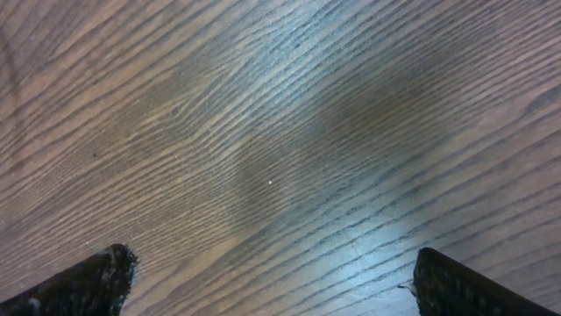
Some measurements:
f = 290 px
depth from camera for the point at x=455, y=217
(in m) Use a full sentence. The point at x=455, y=217 has a depth from the camera of 0.161 metres.
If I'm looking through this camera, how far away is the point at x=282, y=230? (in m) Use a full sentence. Along the camera's viewing axis, the point at x=282, y=230 is 0.185 metres out.
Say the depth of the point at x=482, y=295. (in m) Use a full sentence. The point at x=482, y=295 lies at roughly 0.067 metres from the camera.
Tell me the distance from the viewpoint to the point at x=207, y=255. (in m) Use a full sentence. Looking through the camera, the point at x=207, y=255 is about 0.201 metres away.
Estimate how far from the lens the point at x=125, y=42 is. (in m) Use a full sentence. The point at x=125, y=42 appears at a camera distance of 0.173 metres.
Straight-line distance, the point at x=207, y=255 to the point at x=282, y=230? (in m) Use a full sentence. The actual distance between the point at x=207, y=255 and the point at x=282, y=230 is close to 0.060 metres.
